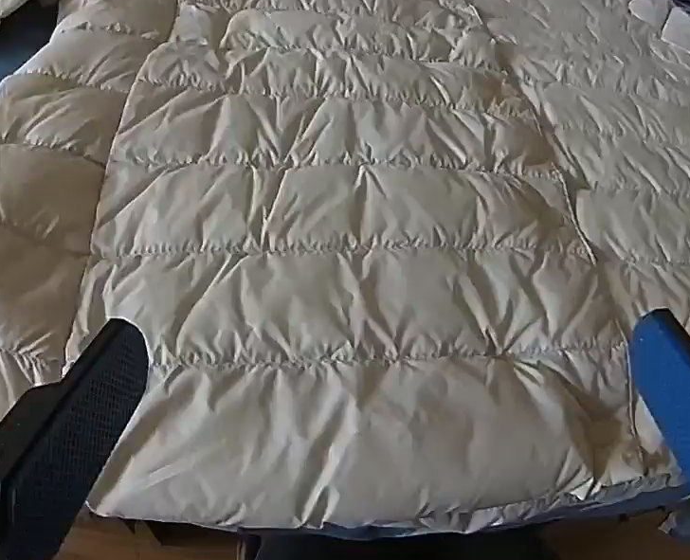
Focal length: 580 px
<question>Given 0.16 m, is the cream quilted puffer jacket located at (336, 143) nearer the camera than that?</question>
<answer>No.</answer>
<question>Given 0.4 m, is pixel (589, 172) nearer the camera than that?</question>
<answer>Yes.</answer>
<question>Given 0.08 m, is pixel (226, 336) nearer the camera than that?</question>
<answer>No.</answer>
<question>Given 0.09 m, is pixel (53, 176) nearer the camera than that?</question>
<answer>No.</answer>
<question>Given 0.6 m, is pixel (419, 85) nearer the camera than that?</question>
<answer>Yes.</answer>
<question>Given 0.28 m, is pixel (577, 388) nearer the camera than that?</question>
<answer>Yes.</answer>
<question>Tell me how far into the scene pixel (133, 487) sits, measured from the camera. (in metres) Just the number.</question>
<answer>0.167</answer>
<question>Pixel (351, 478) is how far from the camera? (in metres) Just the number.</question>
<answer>0.170</answer>
